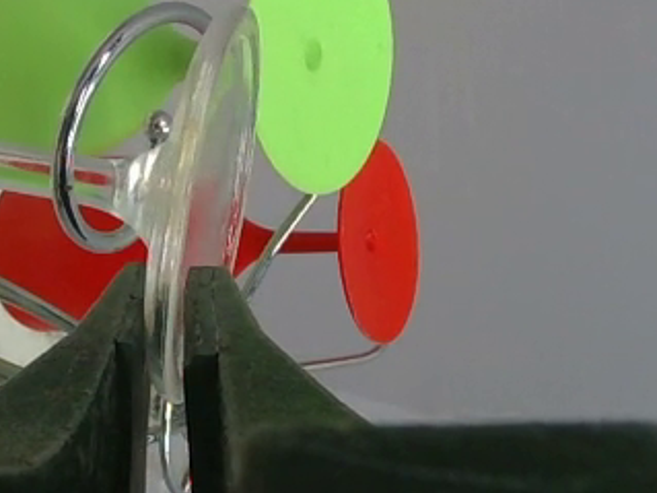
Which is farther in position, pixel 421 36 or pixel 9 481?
pixel 421 36

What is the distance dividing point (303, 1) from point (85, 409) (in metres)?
0.16

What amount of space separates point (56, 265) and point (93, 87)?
0.21 meters

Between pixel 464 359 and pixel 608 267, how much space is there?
149 mm

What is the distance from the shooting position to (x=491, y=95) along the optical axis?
507mm

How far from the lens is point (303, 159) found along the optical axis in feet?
0.72

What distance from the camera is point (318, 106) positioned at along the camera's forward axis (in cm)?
22.5

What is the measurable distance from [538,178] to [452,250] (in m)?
0.09

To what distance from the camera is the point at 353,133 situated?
0.24 m

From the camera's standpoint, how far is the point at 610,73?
474 millimetres

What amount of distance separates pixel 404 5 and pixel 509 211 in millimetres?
158

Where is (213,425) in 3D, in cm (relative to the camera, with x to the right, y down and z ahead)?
(-1.1, 1.7, 7.9)

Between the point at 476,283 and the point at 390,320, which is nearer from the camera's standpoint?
the point at 390,320

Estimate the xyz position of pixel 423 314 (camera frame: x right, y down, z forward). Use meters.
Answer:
(0.070, 0.051, 0.647)

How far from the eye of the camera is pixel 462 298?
24.49 inches

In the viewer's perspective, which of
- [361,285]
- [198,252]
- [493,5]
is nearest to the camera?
[198,252]

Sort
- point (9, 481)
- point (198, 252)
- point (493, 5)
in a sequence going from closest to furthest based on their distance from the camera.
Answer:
point (9, 481), point (198, 252), point (493, 5)

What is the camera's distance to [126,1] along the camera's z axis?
0.826ft

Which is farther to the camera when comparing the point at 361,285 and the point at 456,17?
the point at 456,17

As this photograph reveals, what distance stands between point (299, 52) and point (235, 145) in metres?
0.07

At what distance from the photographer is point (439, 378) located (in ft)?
2.25

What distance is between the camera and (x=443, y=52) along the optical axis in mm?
498

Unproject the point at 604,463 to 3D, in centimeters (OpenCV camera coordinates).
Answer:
(1.1, 0.9, 3.6)
